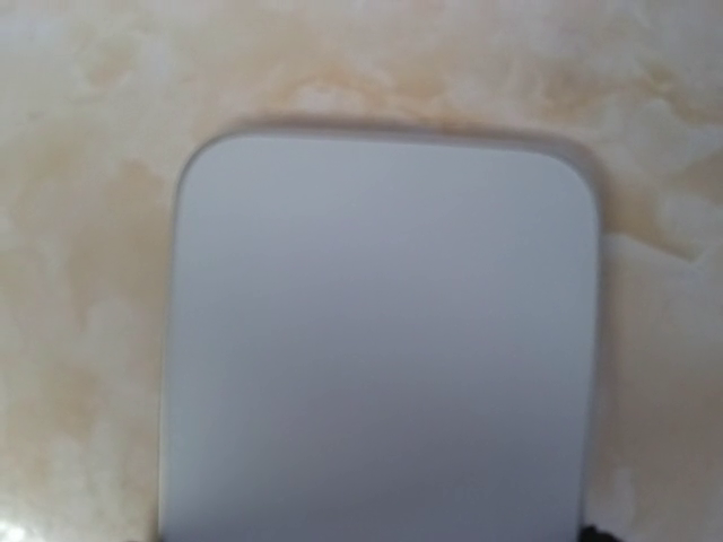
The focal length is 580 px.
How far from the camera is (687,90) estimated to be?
0.100 meters

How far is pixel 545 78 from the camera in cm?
10.0

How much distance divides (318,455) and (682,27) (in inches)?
4.21

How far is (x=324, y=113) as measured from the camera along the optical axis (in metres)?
0.100

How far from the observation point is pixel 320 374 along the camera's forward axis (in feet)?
0.302

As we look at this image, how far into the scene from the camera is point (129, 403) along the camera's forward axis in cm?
9.7

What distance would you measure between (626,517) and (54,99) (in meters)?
0.133

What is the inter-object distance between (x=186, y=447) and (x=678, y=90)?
0.111 m

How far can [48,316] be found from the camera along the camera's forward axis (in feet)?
0.321

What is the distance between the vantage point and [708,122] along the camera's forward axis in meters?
0.100

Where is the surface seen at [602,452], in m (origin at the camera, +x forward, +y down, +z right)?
(0.096, 0.033, 0.044)

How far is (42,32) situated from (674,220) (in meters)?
0.127

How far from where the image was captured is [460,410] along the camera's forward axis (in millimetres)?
91

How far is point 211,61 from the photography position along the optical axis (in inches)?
3.95

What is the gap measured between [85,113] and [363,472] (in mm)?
82

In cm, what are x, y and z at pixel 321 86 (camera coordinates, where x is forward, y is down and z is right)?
(10.0, -3.3, -0.6)

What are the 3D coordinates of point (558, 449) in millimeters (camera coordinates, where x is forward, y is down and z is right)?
(91, 30, 34)

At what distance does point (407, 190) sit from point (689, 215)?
54mm
